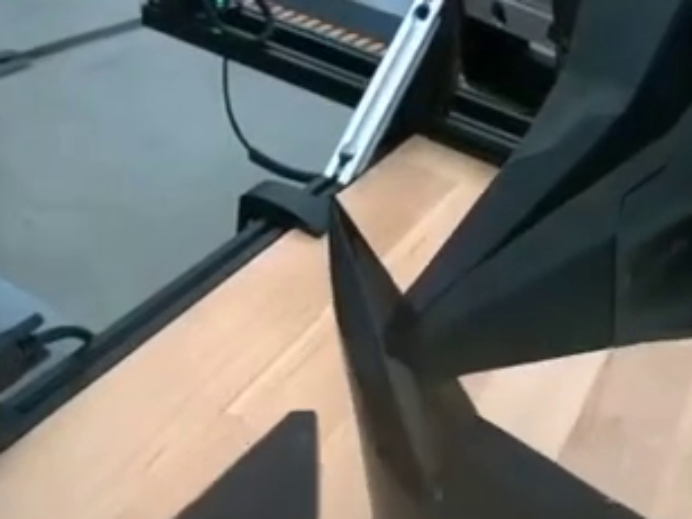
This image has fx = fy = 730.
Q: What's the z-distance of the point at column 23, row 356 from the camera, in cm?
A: 29.6 centimeters
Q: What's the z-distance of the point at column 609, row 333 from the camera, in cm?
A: 12.6 centimeters
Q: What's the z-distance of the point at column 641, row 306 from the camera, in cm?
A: 12.5 centimeters
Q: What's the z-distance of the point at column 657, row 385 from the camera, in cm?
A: 39.1 centimeters
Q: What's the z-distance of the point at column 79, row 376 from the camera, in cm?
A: 32.6 centimeters
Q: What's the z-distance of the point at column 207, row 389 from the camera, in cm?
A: 33.4 centimeters
